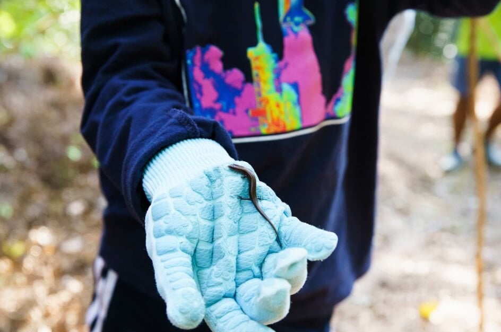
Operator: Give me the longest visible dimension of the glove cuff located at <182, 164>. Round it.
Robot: About 7 cm, I think.
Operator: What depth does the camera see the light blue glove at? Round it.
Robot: Close to 60 cm.
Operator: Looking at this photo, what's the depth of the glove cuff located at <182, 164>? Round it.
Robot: 63 cm.
